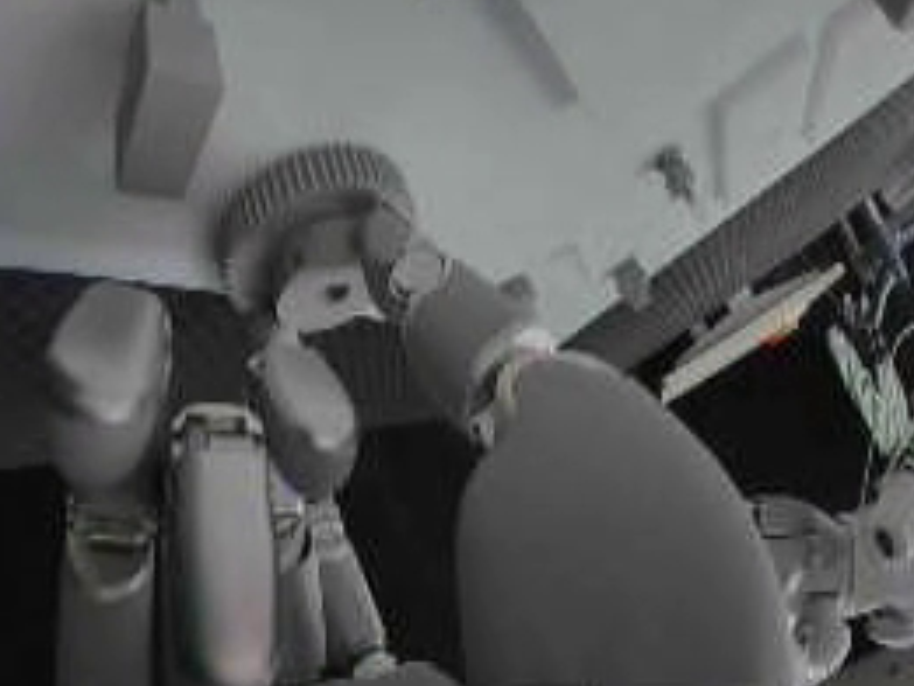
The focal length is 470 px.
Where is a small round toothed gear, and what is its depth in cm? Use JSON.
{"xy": [330, 180], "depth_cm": 11.3}
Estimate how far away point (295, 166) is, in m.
0.11
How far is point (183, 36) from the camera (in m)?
0.06
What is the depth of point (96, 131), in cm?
8.2
